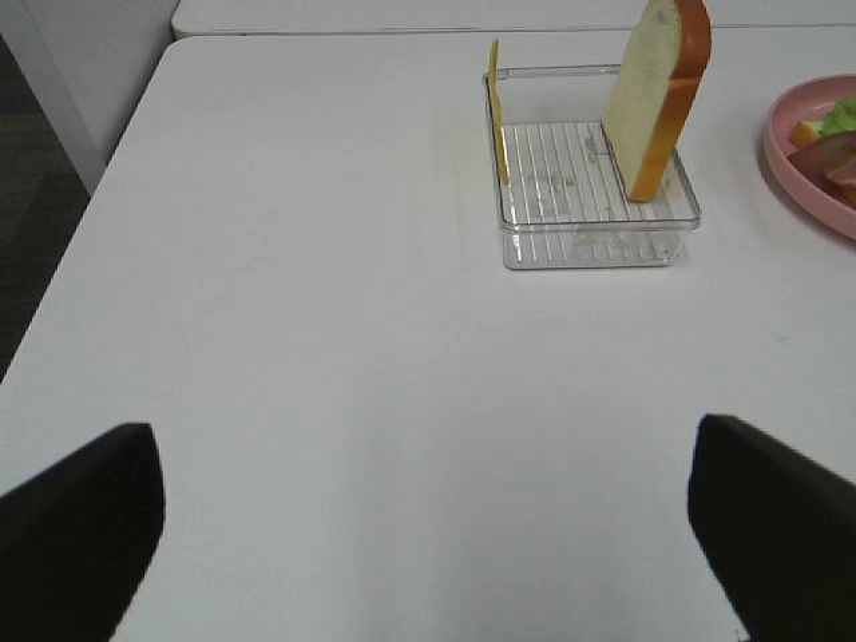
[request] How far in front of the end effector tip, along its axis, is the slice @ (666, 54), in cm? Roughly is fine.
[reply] Approximately 37 cm.
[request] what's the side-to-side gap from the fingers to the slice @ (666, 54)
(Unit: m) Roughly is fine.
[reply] 0.17 m to the right.
